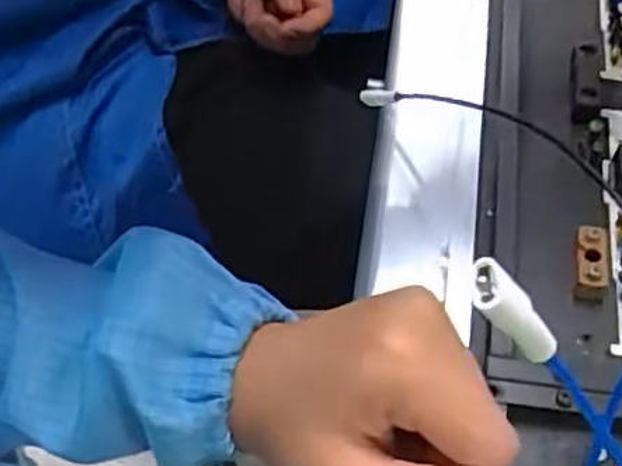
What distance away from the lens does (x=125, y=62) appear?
2.012ft

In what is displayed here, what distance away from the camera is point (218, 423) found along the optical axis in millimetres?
274

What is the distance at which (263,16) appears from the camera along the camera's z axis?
610 mm

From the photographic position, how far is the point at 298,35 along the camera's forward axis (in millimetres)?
611

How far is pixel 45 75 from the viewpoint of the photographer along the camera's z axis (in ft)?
1.97

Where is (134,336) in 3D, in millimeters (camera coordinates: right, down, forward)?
(-59, 35, 274)

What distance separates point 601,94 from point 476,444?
9.04 inches

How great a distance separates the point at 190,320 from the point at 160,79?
0.38 meters

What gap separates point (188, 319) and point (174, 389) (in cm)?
2.5

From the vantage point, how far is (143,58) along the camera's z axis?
61.8cm

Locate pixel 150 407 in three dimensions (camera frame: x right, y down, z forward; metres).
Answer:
(-0.053, 0.058, 0.268)

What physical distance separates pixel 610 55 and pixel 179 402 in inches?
11.26

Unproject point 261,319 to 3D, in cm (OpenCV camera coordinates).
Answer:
(-1.8, 3.2, 29.7)

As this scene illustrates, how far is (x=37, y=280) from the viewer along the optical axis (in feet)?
1.04

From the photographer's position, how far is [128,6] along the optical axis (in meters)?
0.62

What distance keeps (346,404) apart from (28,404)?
0.12m

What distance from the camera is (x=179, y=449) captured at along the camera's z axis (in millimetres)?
277

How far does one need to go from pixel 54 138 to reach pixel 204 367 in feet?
1.24
